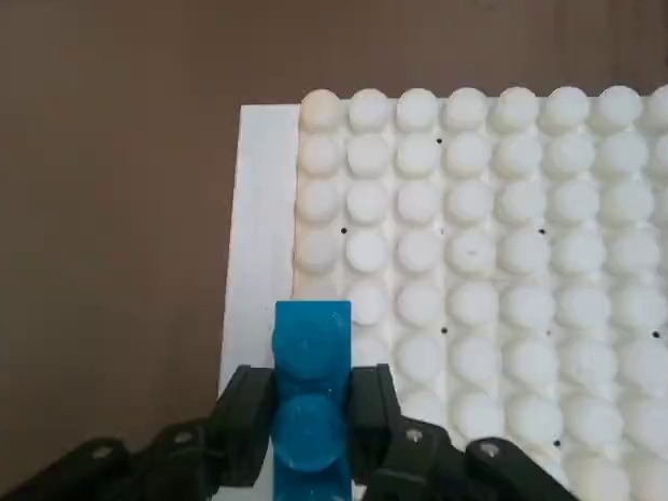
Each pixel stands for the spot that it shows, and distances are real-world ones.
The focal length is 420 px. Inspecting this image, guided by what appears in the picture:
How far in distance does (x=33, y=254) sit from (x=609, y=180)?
0.391 metres

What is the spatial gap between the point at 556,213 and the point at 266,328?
7.66 inches

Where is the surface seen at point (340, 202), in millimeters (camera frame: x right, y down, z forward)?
(4, -30, 266)

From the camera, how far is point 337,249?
0.257m

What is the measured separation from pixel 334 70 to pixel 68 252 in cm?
23.3

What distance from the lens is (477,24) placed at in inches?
12.51

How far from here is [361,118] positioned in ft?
0.883

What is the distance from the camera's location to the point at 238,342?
0.268 metres

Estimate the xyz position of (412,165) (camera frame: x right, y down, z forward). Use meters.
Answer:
(0.050, -0.054, 0.262)

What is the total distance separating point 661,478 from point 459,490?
20.1 centimetres

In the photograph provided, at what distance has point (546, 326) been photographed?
0.782 ft

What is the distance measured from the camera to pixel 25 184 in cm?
30.8

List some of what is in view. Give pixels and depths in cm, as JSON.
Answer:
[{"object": "blue block", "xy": [310, 408], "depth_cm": 12.8}]

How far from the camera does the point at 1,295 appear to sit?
0.292 m

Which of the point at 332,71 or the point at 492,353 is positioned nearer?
the point at 492,353

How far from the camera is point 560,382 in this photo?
23.7 cm

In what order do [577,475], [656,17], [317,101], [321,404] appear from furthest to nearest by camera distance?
[656,17], [317,101], [577,475], [321,404]

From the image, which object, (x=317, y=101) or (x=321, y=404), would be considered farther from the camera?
(x=317, y=101)
